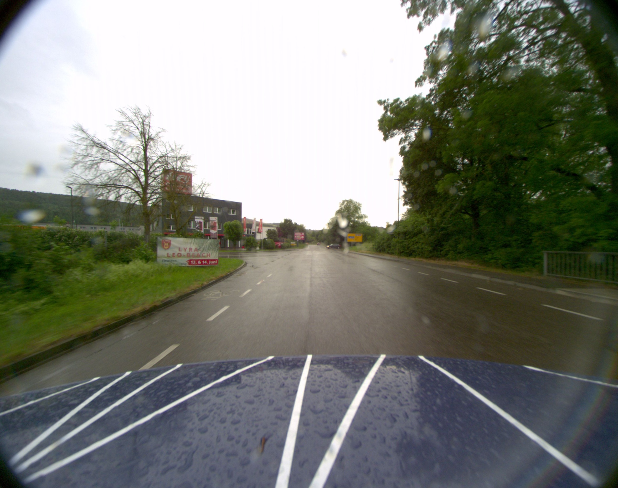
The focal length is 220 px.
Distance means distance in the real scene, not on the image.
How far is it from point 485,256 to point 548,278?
4.81 m

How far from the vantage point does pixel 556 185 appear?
8.55 metres

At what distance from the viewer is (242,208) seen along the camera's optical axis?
57787 mm

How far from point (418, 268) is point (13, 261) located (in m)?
16.8

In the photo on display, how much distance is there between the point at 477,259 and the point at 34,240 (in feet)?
60.6

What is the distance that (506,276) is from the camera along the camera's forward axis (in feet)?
30.6

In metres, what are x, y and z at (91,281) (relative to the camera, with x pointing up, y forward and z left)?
(-1.20, 7.52, 7.57)

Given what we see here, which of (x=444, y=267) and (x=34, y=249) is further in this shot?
(x=444, y=267)

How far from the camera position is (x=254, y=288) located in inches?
327

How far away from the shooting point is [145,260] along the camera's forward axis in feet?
35.2

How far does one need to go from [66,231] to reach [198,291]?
1066 inches

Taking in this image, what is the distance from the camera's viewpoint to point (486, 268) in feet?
38.9

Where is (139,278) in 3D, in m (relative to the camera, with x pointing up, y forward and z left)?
(-1.32, 8.85, 6.95)

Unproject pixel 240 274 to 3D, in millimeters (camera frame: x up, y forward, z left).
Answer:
(-1591, 12315, 3965)

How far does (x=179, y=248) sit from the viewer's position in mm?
13074

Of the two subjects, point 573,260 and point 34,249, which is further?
point 573,260

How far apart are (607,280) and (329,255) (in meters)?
22.1

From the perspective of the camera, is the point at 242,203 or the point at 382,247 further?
the point at 242,203

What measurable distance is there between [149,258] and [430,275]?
13.9 meters

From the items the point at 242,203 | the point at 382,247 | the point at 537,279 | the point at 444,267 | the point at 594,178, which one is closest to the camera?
the point at 594,178

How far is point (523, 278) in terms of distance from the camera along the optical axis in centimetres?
863

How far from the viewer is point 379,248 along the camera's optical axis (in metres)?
28.4

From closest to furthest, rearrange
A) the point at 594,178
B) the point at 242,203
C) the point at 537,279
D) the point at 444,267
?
the point at 594,178, the point at 537,279, the point at 444,267, the point at 242,203
